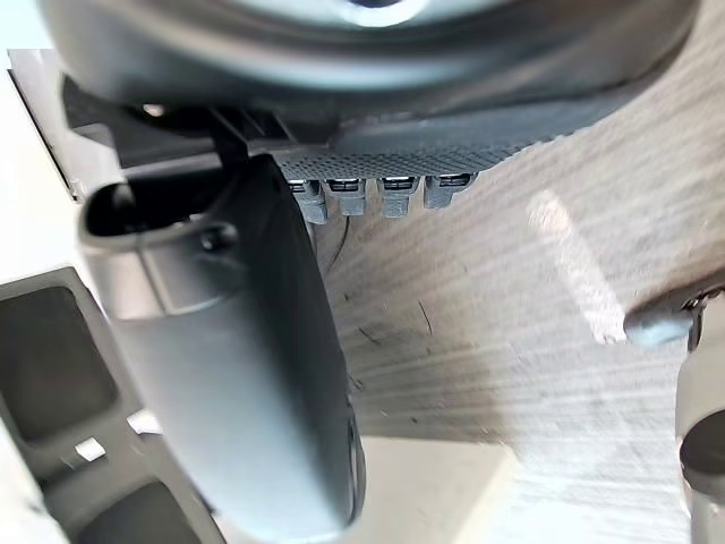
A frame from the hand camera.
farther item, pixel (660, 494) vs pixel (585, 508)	Pixel (585, 508).
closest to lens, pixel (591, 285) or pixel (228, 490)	Pixel (228, 490).
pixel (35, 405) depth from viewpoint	0.404 m.
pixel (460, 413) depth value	0.883 m.
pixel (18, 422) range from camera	0.373 m.
